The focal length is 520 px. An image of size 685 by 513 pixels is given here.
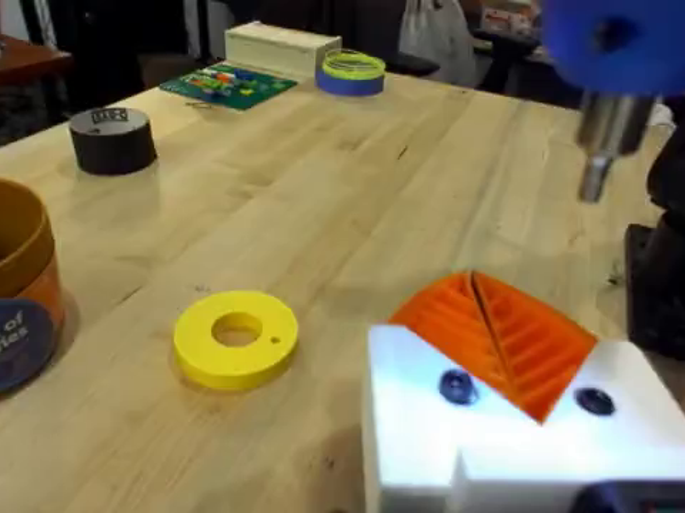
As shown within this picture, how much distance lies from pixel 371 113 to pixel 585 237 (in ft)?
1.27

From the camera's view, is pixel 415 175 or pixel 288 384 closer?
pixel 288 384

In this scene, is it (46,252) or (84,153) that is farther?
(84,153)

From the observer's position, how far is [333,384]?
0.36m

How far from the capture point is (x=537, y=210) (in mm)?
590

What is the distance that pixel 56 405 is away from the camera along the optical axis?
0.33m

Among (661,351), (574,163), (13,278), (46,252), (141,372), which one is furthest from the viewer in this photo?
(574,163)

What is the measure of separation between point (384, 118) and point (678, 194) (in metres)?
0.48

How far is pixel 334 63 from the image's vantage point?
0.89 metres

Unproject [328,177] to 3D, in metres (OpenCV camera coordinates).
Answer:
(-0.016, -0.094, 0.616)

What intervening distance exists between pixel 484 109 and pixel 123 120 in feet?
1.84

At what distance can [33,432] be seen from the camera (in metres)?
0.31

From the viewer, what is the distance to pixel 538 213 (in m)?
0.58

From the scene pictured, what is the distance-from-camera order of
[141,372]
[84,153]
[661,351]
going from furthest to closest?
[84,153] → [661,351] → [141,372]

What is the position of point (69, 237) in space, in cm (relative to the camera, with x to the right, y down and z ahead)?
(-25.0, -1.8, 47.7)

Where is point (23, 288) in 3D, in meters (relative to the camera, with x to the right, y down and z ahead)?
(-0.186, 0.019, 0.304)

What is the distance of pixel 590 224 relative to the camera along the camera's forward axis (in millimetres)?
571

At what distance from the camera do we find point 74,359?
0.36 m

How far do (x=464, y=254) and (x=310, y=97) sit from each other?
457mm

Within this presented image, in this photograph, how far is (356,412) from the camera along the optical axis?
34.2 centimetres

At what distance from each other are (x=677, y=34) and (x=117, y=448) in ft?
1.08

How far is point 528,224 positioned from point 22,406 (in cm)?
48.4
